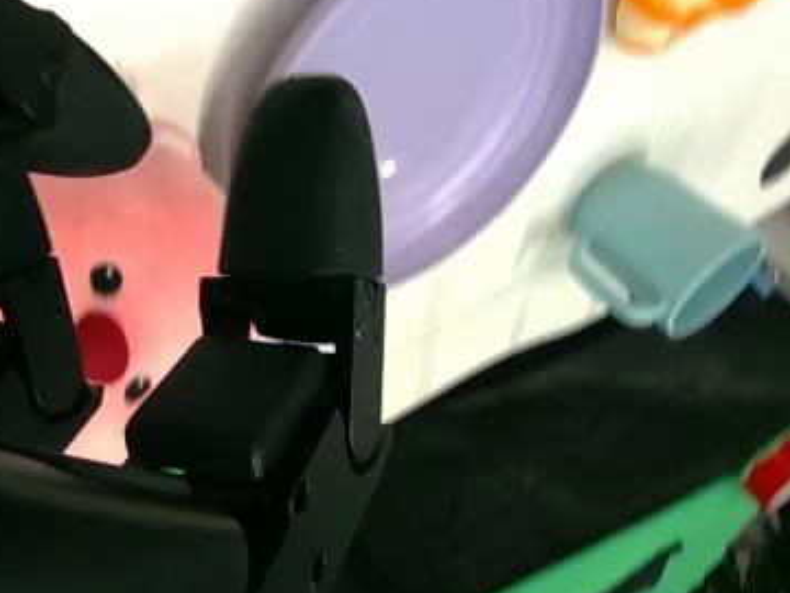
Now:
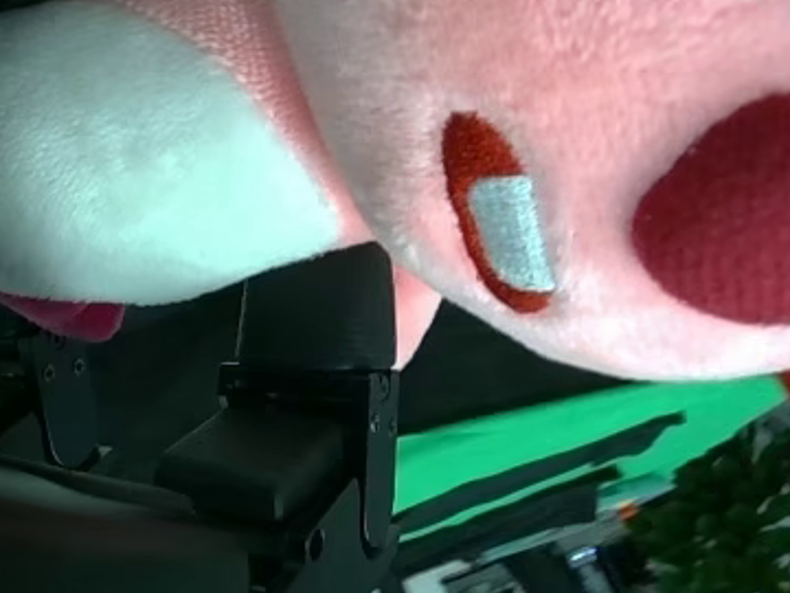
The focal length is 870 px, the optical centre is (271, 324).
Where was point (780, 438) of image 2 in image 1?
[758, 554]
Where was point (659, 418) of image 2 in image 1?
[661, 550]
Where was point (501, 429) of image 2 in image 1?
[539, 588]
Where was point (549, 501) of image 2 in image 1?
out of view
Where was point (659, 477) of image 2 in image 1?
out of view
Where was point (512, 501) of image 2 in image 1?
out of view
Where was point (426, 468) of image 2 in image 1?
out of view
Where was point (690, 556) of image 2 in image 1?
out of view
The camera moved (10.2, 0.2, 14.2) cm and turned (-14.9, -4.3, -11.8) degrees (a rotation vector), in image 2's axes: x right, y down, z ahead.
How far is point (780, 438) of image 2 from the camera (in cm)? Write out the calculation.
Same point in image 1: (758, 554)
Lens distortion: small
Corrected for the turn = (758, 554) rotated by (14.9, 4.3, 11.8) degrees = (786, 429)
Parallax in y = 429 - 438 = -9 px, too small to triangulate
Estimated depth ~ 352.3 cm
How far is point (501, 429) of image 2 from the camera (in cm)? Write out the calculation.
Same point in image 1: (539, 588)
Lens distortion: small
Corrected for the turn = (539, 588) rotated by (14.9, 4.3, 11.8) degrees = (561, 413)
Parallax in x = 561 - 501 = 60 px
Pixels from centre = 561 - 271 = 290 px
Depth = (focal length * move right - pixels from centre * move ahead) / parallax = (870 * 10.2 - 290 * 14.2) / 60 = (8874 - 4118) / 60 = 4756 / 60 = 79.3 cm
